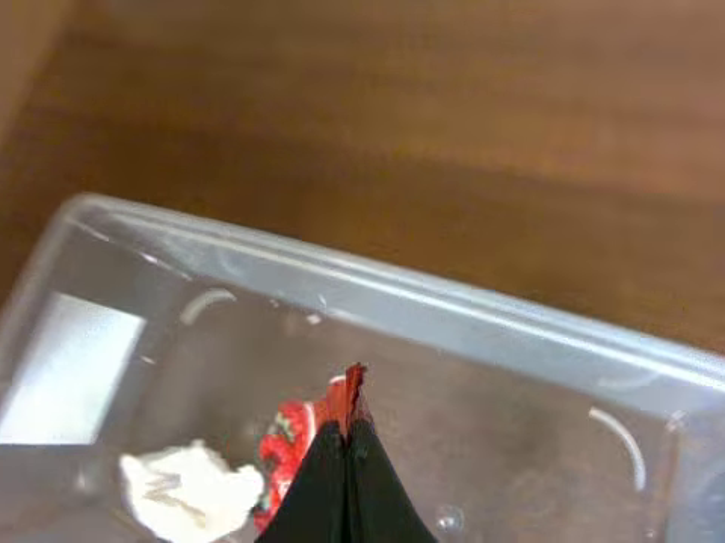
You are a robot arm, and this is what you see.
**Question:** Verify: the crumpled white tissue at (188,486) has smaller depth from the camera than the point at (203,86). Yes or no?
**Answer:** yes

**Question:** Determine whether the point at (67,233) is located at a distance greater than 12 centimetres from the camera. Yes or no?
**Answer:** yes

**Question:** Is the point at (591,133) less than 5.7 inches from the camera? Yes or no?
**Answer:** no

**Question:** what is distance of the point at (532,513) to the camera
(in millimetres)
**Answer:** The camera sees the point at (532,513) at a depth of 239 millimetres.

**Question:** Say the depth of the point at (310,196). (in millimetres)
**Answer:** The camera is separated from the point at (310,196) by 335 millimetres.

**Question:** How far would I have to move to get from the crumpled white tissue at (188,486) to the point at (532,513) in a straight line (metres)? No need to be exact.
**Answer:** The point at (532,513) lies at a distance from the crumpled white tissue at (188,486) of about 0.18 metres.

